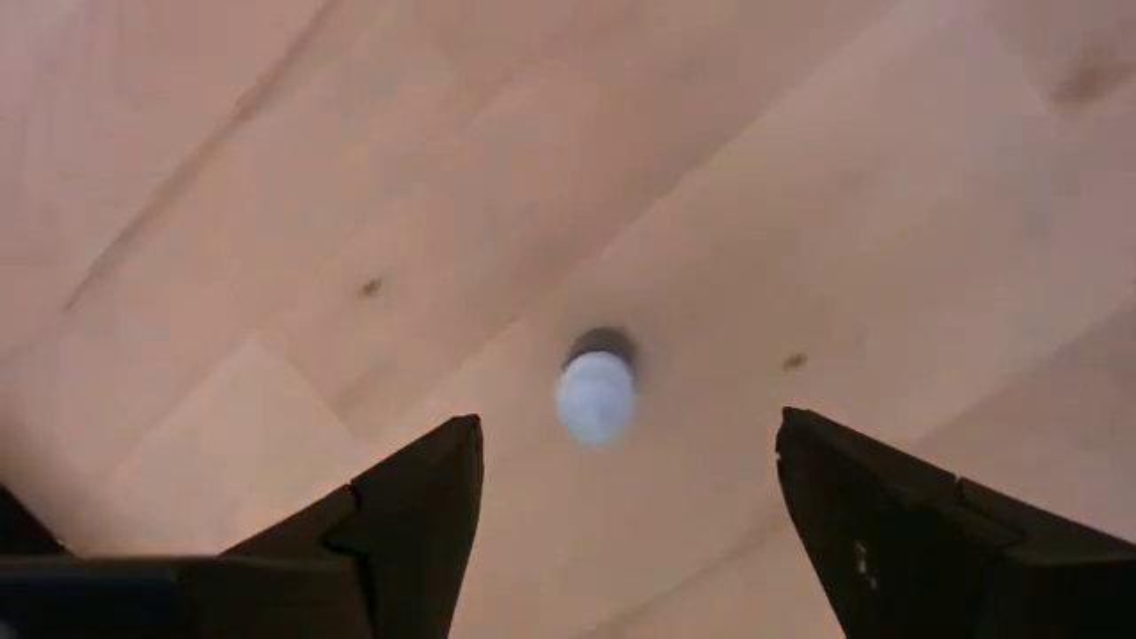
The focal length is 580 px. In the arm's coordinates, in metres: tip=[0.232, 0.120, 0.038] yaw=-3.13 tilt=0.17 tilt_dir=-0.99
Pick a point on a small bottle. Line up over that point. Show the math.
Small bottle: at (597, 380)
Spot straight below the gripper: (626, 378)
Gap right in the picture ≈ -0.007 m
Gap up in the picture ≈ 0.000 m
Picture right, in the arm's axes = (cos(yaw), sin(yaw)) = (cos(-3.13), sin(-3.13)) = (-1.000, -0.012)
Picture up, in the arm's axes = (-sin(yaw), cos(yaw)) = (0.012, -1.000)
Move = gap right · picture right + gap up · picture up = -0.007 · (-1.000, -0.012) + 0.000 · (0.012, -1.000) = (0.007, 0.000) m
Target = tip + move = (0.232, 0.120) + (0.007, 0.000) = (0.239, 0.120) m
Length of the move = √(0.007² + 0.000²) = 0.007 m
Lined up before moving (within 0.02 m)? 0.007 < 0.02, so yes
